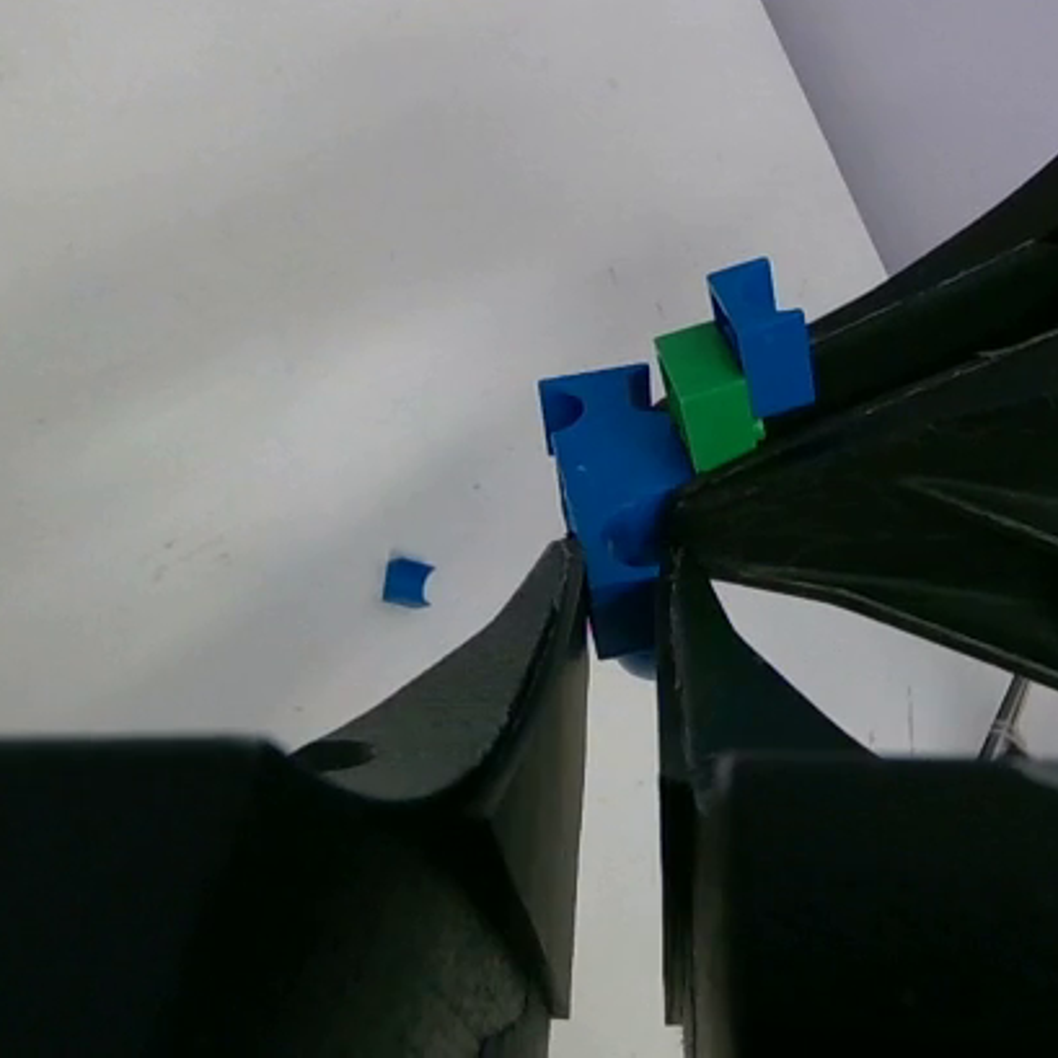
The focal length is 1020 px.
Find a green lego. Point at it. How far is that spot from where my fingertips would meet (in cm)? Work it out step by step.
Where the fingertips would meet: pixel (626, 564), depth ≈ 14.9 cm
Green lego: pixel (707, 391), depth ≈ 13.7 cm
Ahead = object depth − fingertip depth = 13.7 − 14.9 = -1.2 cm
Right of the fingertips ≈ 1.1 cm
Down from the fingertips ≈ -2.5 cm
Total distance = √(ahead² + right² + down²) = √((-1.2)² + 1.1² + (-2.5)²) = 3.0 cm
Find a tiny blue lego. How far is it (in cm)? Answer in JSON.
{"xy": [402, 580], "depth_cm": 38.4}
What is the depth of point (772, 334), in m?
0.135
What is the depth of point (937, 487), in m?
0.147
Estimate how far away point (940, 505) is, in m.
0.148
